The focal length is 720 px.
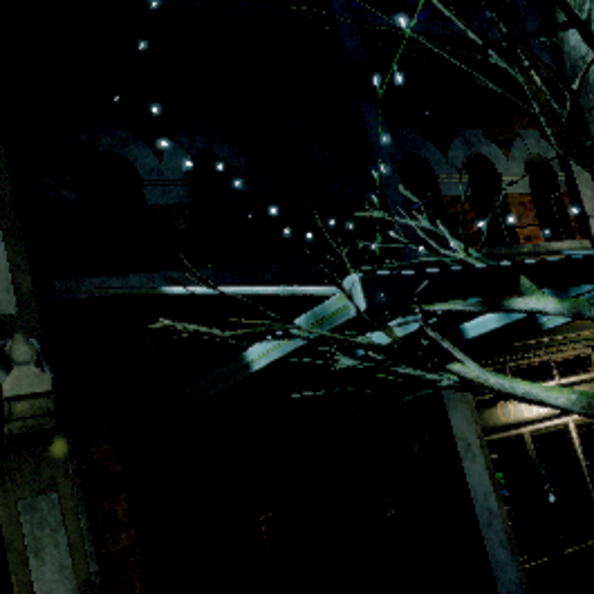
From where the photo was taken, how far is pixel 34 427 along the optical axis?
4.53m

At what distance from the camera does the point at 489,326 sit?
208 inches

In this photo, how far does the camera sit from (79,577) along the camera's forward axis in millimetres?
4531

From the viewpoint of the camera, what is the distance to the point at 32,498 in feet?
15.1

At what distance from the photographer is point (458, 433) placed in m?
7.13
